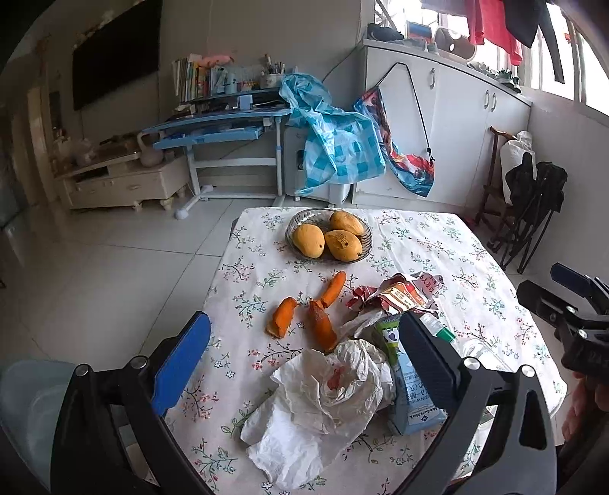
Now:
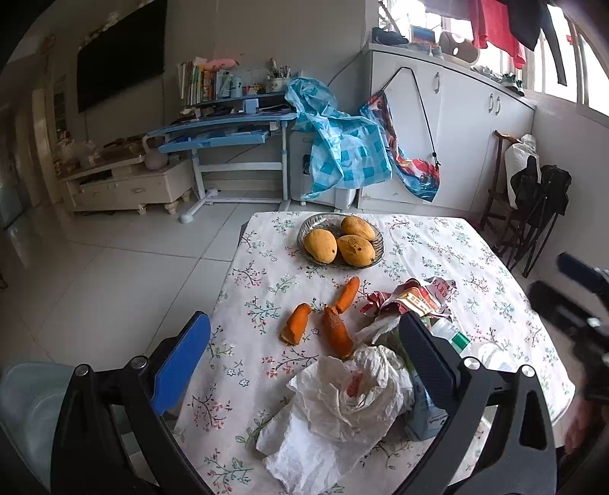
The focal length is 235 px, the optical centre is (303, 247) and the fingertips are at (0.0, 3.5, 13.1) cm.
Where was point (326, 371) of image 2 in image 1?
[309, 363]
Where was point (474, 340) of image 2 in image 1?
[462, 336]
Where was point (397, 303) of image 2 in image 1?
[381, 297]
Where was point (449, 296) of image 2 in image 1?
[437, 291]
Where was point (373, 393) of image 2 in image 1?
[353, 386]
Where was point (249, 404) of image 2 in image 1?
[235, 395]
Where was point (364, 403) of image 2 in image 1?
[343, 396]
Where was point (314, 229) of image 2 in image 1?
[303, 224]
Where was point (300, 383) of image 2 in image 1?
[283, 375]
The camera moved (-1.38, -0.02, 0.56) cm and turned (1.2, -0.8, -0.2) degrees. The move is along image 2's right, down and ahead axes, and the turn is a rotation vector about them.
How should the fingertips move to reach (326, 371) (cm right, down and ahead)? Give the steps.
Same point in image 1: (309, 363)
Lens distortion: too large to triangulate
Depth by eye ≈ 20.2 cm
Right of the camera ≈ 2.3 cm
Down from the camera ≈ 11.8 cm
From the fingertips = (right, down, depth) - fingertips = (2.3, 11.8, 20.2) - (0.0, 3.5, 13.1) = (2.3, 8.3, 7.1) cm
Between the fingers? no
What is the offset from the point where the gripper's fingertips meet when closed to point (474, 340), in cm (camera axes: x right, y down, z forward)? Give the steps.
Same point in image 1: (462, 336)
Lens distortion: too large to triangulate
Depth by eye ≈ 23.5 cm
Right of the camera ≈ 23.1 cm
Down from the camera ≈ 12.5 cm
From the fingertips = (right, down, depth) - fingertips = (23.1, 12.5, 23.5) - (0.0, 3.5, 13.1) = (23.1, 9.0, 10.4) cm
Between the fingers? no
